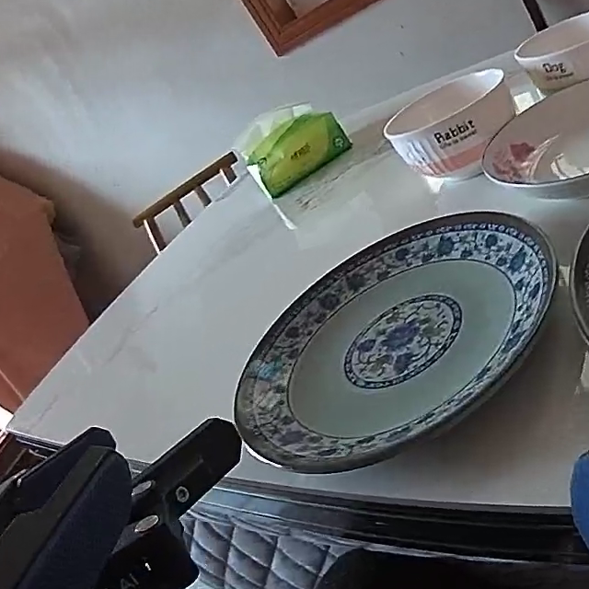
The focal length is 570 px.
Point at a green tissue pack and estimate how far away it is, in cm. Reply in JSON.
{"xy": [304, 139], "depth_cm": 73.8}
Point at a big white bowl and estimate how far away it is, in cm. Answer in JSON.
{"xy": [442, 134], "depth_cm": 41.5}
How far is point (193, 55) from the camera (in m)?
1.628
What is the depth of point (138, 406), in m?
0.456
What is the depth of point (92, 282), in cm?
264.3
